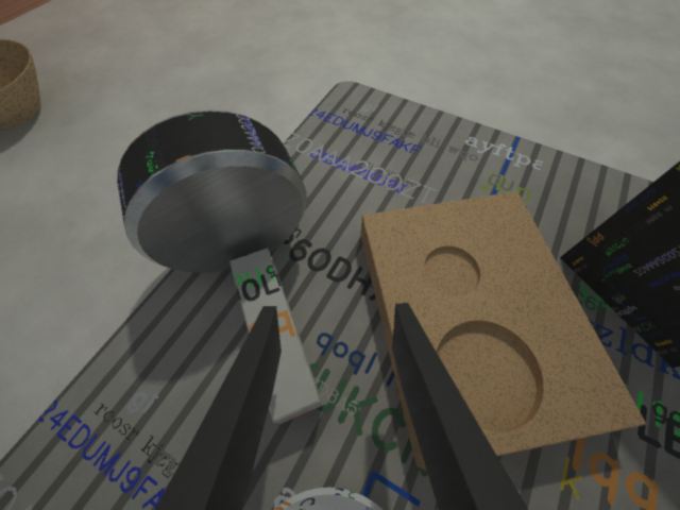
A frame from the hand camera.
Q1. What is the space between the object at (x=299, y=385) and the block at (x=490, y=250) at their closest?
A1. 3.8 centimeters

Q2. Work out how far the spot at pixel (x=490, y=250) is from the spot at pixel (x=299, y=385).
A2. 12.0 centimeters

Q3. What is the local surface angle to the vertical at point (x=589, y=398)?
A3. 90 deg

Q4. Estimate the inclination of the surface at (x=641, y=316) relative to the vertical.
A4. 0 deg

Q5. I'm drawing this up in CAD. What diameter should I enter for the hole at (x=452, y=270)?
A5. 2.9 centimeters

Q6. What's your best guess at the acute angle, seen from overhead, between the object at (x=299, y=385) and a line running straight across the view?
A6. 68 deg

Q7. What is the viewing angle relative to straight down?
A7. 28 deg

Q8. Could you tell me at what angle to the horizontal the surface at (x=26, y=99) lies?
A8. 60 deg

